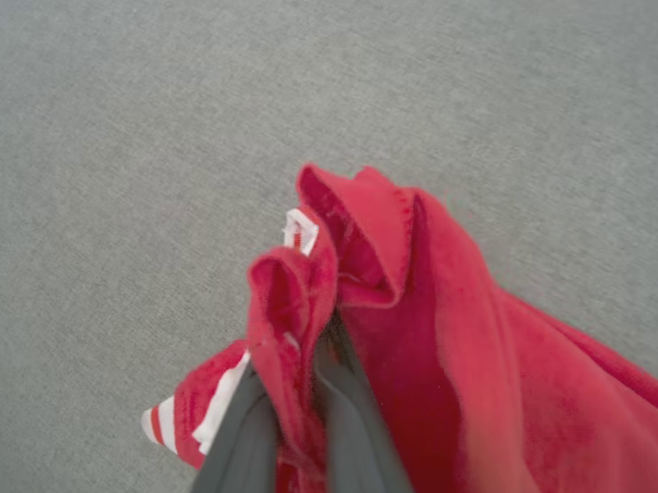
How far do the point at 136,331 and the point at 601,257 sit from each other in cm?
22.9

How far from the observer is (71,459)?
0.609ft

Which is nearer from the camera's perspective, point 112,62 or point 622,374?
point 622,374

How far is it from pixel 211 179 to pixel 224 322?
7.9 cm

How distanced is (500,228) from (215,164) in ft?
0.495

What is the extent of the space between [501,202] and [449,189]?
0.082 feet

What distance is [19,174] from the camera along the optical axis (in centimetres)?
22.3

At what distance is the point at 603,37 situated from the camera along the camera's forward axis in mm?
233

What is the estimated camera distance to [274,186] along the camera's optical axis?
0.667 ft

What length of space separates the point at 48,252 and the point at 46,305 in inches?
1.22

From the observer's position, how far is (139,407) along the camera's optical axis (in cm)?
18.4

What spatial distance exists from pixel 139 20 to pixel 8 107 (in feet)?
0.353

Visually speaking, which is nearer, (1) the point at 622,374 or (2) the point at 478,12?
(1) the point at 622,374

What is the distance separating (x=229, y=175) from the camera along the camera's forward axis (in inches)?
8.17

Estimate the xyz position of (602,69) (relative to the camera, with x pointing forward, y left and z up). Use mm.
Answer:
(223, -152, 99)

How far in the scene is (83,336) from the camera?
0.195 m

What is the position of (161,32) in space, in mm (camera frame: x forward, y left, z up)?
(245, 112, 143)

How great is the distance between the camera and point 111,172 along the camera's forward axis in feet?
0.706

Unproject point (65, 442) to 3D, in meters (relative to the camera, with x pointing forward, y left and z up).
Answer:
(0.187, 0.139, -0.104)

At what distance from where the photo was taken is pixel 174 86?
0.229 m

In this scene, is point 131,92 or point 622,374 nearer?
point 622,374
